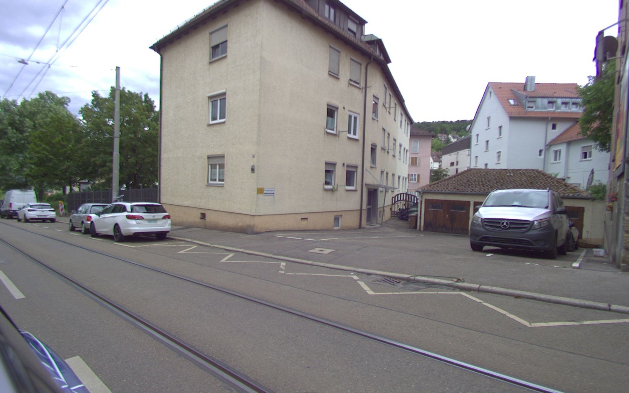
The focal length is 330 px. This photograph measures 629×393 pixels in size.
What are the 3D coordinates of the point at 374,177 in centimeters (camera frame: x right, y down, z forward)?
(394, -109, 1990)

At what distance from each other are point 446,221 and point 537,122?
78.1 feet

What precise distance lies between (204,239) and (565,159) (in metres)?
35.8

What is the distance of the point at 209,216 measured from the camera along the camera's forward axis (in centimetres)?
1519

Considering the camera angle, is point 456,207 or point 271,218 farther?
point 456,207

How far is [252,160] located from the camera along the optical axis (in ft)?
42.8

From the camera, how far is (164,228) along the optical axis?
12359 mm

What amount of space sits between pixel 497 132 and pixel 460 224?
2353 centimetres

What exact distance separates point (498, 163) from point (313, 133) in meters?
30.4

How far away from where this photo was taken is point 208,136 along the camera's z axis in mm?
15171

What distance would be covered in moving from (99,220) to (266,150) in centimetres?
724

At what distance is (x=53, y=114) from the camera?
4593 cm

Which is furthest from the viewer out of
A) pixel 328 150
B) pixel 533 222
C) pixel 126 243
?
pixel 328 150

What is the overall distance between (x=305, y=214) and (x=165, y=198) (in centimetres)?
833

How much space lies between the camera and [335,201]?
1699cm

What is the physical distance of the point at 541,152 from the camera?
1387 inches

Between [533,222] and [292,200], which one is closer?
[533,222]

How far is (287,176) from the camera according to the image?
14197mm

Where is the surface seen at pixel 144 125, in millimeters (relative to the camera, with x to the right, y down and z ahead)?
(-19908, -8241, 39531)

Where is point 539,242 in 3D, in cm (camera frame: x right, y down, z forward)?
(535, 108, 761)

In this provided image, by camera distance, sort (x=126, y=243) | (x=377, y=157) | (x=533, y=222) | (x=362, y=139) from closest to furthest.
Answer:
(x=533, y=222)
(x=126, y=243)
(x=362, y=139)
(x=377, y=157)

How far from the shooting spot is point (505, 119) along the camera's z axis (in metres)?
35.9
